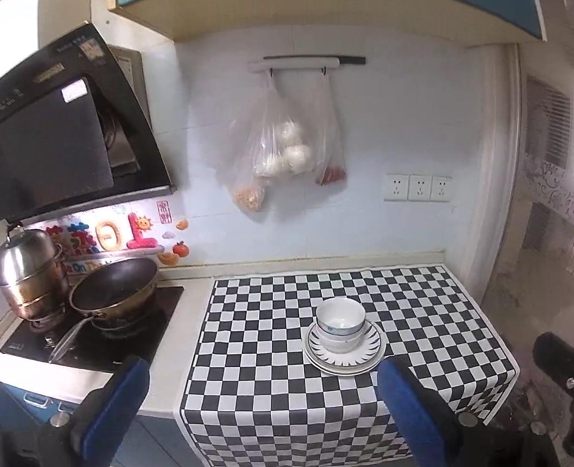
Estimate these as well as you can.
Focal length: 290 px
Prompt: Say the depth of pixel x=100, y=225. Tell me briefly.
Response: The z-distance from the camera to pixel x=100, y=225 is 0.923 m.

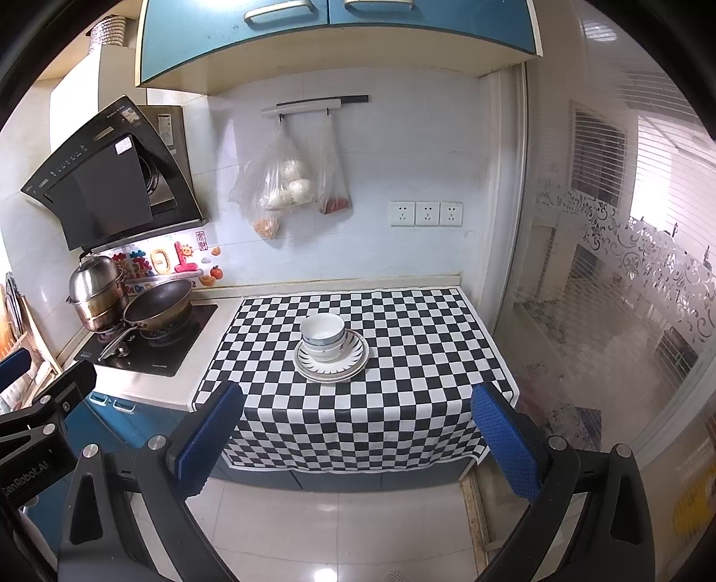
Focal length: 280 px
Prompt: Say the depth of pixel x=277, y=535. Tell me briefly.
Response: The z-distance from the camera to pixel x=277, y=535 is 0.872 m.

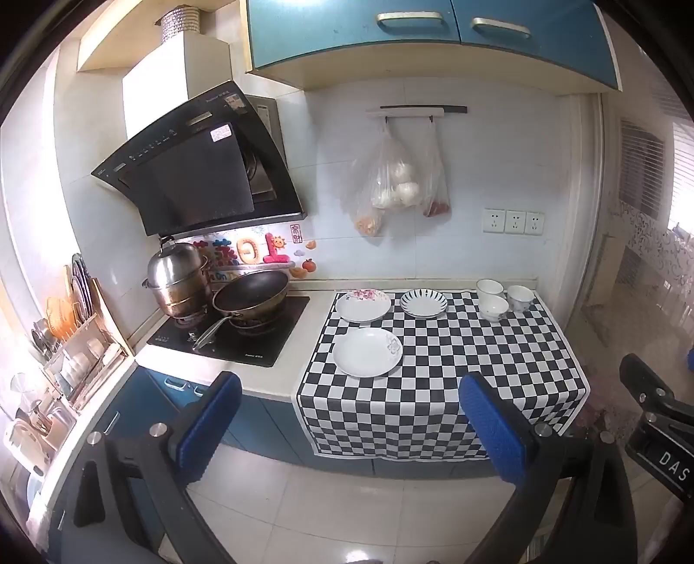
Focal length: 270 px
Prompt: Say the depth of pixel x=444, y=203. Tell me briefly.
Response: The z-distance from the camera to pixel x=444, y=203 is 0.831 m.

